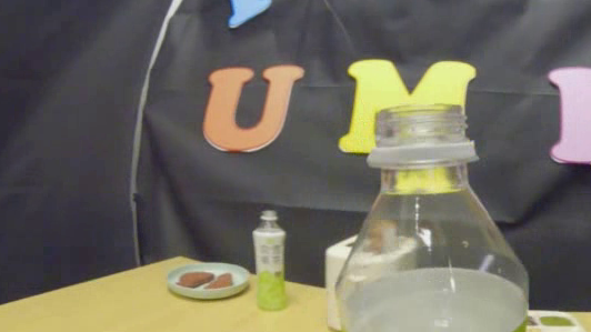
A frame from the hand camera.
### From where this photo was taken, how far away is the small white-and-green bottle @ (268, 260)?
Looks like 63.8 centimeters.

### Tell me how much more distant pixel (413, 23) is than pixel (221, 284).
Just about 11.8 centimeters.

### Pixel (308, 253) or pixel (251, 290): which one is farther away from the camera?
It would be pixel (308, 253).

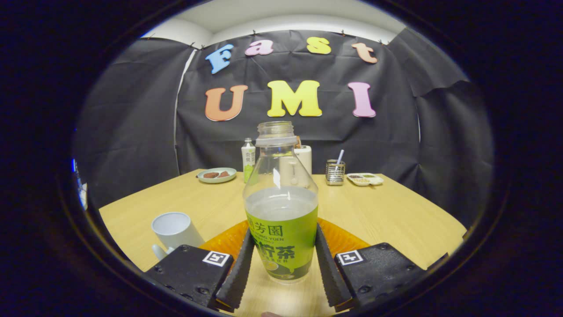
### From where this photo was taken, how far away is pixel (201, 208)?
Looks like 32.6 centimeters.

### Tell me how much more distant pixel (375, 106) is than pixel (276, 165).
Just about 57.3 centimeters.

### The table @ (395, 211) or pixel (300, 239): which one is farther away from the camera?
It would be the table @ (395, 211).

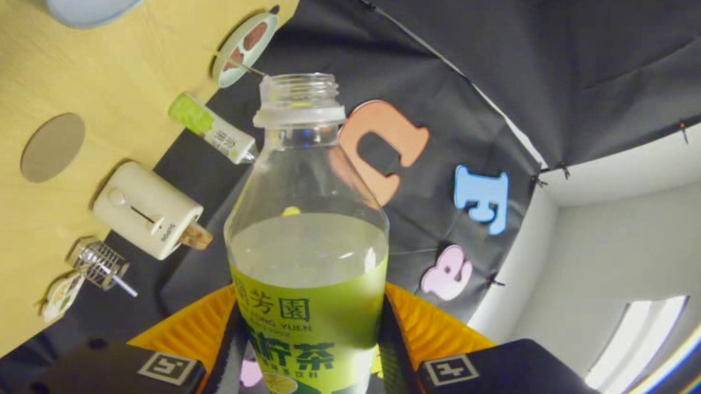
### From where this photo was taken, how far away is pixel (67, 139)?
Looks like 23.8 centimeters.

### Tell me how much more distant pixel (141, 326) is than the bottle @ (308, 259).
Just about 54.5 centimeters.

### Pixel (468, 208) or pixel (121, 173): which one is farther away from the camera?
It would be pixel (468, 208).

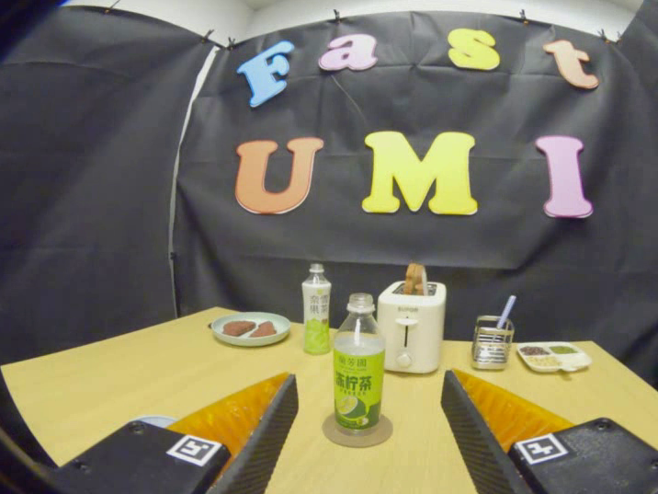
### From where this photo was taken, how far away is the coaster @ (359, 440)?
Looks like 28.2 centimeters.

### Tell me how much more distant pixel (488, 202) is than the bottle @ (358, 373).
Just about 40.9 centimeters.

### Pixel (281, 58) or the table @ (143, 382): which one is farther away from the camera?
It would be pixel (281, 58).

